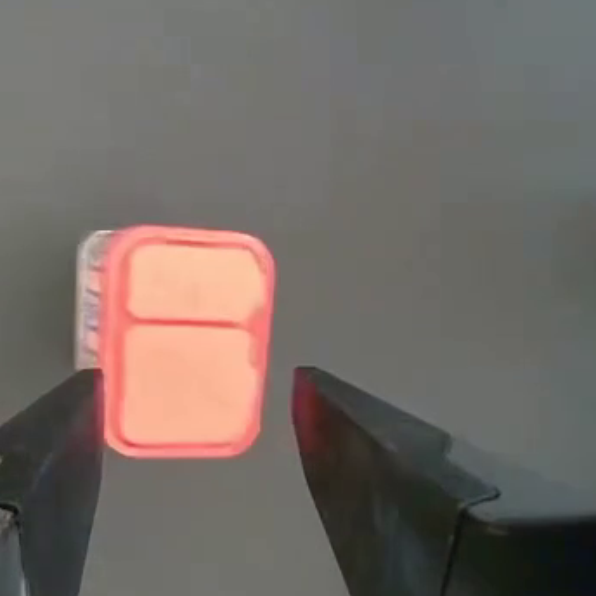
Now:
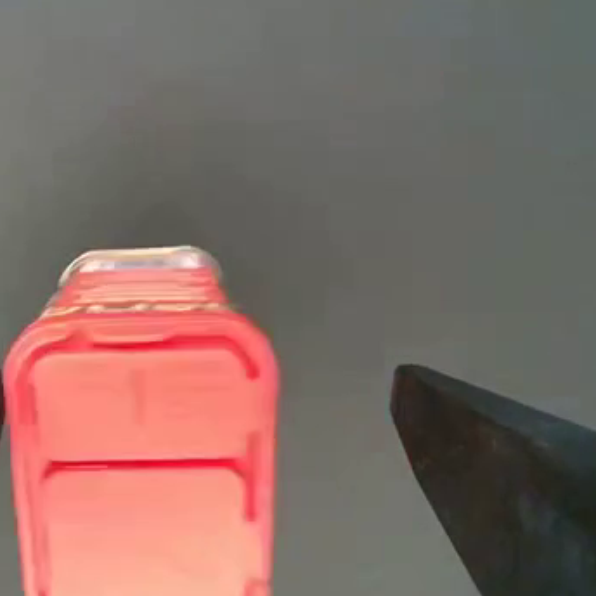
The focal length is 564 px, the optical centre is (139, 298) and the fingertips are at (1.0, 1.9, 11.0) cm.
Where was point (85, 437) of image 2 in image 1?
[156, 302]
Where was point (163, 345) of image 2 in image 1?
[210, 245]
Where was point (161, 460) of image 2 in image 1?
[201, 321]
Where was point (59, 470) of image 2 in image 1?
[137, 325]
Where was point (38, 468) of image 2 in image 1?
[125, 323]
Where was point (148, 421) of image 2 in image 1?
[195, 294]
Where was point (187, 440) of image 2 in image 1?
[219, 308]
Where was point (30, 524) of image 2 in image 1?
[113, 362]
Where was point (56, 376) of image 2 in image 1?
[142, 260]
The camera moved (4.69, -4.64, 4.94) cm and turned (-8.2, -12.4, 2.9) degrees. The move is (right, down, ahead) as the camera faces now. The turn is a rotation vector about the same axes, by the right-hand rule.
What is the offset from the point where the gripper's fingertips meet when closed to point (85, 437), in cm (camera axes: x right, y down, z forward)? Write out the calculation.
Same point in image 1: (156, 302)
Lens distortion: small
With the camera's turn undone = (156, 302) rotated by (8.2, 12.4, -2.9) degrees = (280, 215)
Disparity in y = 215 - 437 = -222 px
Pixels from centre = 215 - 298 = -83 px
Depth = (focal length * move down - pixels from centre * move ahead) / disparity = (564 * (-4.64) - (-83) * 4.94) / (-222) = (-2616.96 - (-410.02)) / (-222) = -2206.94 / (-222) = 9.9 cm
Right of the camera = (x - centre x) * depth / focal length = (85 - 139) * 9.9 / 564 = -0.9 cm
Down from the camera = (y - centre y) * depth / focal length = (437 - 298) * 9.9 / 564 = 2.4 cm
From the fingertips = (right, down, depth) - fingertips = (-0.9, 2.4, 9.9) - (1.0, 1.9, 11.0) = (-1.9, 0.5, -1.1) cm
Between the fingers? yes
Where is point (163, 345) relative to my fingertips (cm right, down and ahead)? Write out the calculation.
Same point in image 1: (210, 245)
Lens distortion: small
With the camera's turn undone = (210, 245) rotated by (8.2, 12.4, -2.9) degrees = (338, 149)
Disparity in y = 149 - 345 = -196 px
Pixels from centre = 149 - 298 = -149 px
Depth = (focal length * move down - pixels from centre * move ahead) / disparity = (564 * (-4.64) - (-149) * 4.94) / (-196) = (-2616.96 - (-736.06)) / (-196) = -1880.9 / (-196) = 9.6 cm
Right of the camera = (x - centre x) * depth / focal length = (163 - 139) * 9.6 / 564 = 0.4 cm
Down from the camera = (y - centre y) * depth / focal length = (345 - 298) * 9.6 / 564 = 0.8 cm
From the fingertips = (right, down, depth) - fingertips = (0.4, 0.8, 9.6) - (1.0, 1.9, 11.0) = (-0.6, -1.1, -1.4) cm
Between the fingers? maybe
